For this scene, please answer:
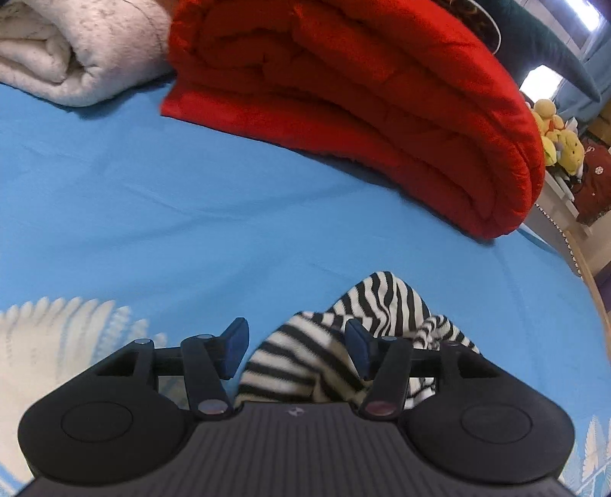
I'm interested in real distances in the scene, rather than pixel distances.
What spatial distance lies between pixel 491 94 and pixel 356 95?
0.146 meters

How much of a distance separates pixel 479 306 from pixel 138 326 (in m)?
0.364

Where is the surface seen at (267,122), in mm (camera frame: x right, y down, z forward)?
(-36, -153, 305)

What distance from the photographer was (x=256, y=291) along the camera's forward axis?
0.684 ft

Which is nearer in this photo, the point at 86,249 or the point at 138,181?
the point at 86,249

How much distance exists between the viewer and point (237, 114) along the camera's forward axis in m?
0.298

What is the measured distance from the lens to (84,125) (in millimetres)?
233

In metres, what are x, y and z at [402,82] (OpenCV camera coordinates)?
(0.102, -0.169, 0.229)

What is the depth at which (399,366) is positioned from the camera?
0.256ft

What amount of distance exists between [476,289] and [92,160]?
1.547ft

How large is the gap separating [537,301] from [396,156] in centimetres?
38.6

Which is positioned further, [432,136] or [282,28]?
[432,136]

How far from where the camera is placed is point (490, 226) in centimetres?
36.8

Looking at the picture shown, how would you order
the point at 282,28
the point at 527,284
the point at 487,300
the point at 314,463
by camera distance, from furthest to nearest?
the point at 527,284, the point at 487,300, the point at 282,28, the point at 314,463

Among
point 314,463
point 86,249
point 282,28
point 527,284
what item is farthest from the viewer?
point 527,284

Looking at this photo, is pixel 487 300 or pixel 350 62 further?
pixel 487 300

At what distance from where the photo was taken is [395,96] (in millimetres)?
244

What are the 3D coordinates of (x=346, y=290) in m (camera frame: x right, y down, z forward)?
(0.041, 0.030, 0.242)

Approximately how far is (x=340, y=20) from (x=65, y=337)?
32.6cm

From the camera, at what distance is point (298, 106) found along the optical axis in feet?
0.959

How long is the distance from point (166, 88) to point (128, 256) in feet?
0.908

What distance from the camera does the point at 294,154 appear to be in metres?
0.328

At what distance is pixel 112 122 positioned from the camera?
0.828ft
